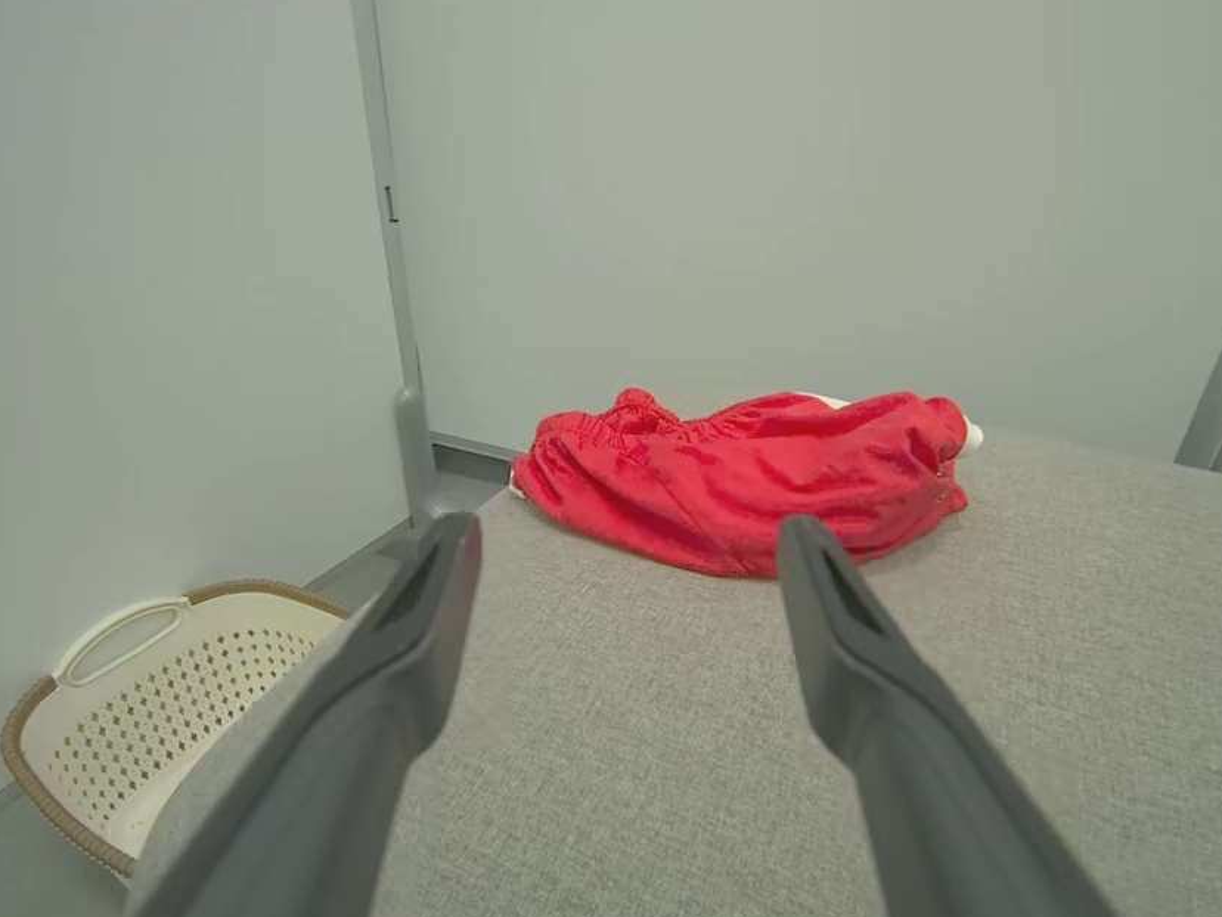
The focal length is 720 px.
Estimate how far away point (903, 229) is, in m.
0.741
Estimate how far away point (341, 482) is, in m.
0.805
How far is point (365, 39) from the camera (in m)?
0.674
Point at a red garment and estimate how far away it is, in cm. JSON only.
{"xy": [682, 489], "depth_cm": 35.0}
